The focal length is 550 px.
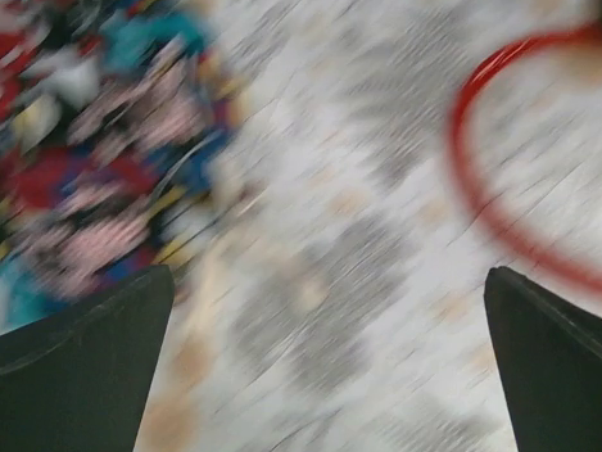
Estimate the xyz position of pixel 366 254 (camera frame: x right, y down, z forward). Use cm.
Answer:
(4.2, 1.8, 35.0)

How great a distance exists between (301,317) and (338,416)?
0.063 metres

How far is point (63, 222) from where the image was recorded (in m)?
0.313

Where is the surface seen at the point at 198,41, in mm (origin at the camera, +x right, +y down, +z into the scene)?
(-72, -131, 391)

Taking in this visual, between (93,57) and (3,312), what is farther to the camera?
(3,312)

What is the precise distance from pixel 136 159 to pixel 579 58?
30.4cm

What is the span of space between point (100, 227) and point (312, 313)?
0.440 ft

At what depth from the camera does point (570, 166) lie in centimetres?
33.6

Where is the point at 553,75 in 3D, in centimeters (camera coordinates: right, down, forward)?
(17.1, -10.2, 35.7)

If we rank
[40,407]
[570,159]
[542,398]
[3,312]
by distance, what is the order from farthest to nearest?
1. [3,312]
2. [570,159]
3. [542,398]
4. [40,407]

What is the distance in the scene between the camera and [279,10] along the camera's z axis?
427 mm

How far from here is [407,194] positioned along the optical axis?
1.170 ft

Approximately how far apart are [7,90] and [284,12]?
8.06 inches

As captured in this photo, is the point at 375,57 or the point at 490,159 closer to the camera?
the point at 490,159

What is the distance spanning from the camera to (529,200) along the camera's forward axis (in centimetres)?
33.6

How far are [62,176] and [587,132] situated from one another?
0.322m

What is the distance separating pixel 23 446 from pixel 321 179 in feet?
0.997

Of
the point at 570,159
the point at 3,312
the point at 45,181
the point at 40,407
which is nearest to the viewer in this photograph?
the point at 40,407

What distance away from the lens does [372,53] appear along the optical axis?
0.395 metres

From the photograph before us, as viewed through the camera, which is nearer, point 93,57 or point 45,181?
point 45,181

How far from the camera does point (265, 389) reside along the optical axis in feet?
1.118

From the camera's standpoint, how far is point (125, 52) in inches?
15.21

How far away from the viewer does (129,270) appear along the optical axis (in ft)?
1.053
